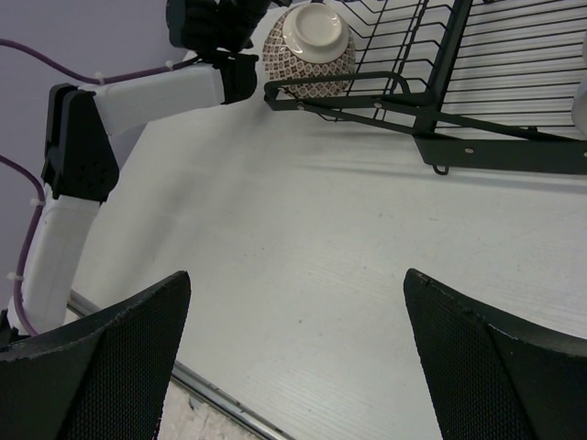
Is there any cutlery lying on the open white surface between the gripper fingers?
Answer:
No, that area is empty.
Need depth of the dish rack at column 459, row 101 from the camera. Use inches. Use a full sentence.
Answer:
In camera coordinates, the dish rack at column 459, row 101 has a depth of 17.6 inches.
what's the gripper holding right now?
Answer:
Nothing, the fingers are open and empty.
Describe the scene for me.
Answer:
A wrist camera looks down at a white tabletop, with two dark gripper fingers at the bottom of the view. A black wire dish rack stands along the top, with a patterned bowl resting upside down at its left end and something white at the right edge. A white and black robot arm with a purple cable comes in on the left.
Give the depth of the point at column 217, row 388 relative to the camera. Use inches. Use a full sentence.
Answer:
In this image, the depth of the point at column 217, row 388 is roughly 17.7 inches.
